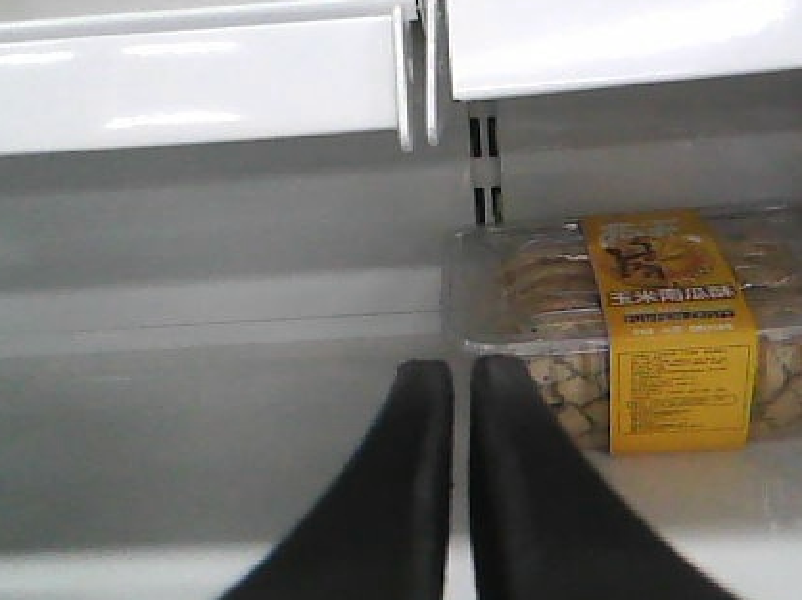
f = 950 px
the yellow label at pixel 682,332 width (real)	72 millimetres
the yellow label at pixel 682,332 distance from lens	473 millimetres
